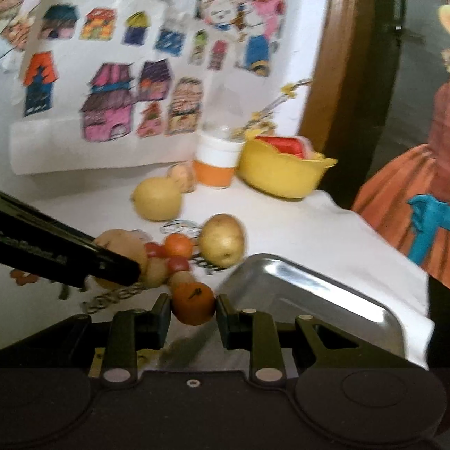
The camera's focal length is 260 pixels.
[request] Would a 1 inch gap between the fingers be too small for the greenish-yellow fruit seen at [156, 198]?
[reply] Yep
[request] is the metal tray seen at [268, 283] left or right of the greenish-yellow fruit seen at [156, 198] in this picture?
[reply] Right
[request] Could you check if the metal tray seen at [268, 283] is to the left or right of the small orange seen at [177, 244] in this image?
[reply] Right
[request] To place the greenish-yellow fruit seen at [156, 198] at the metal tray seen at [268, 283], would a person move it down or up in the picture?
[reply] Down
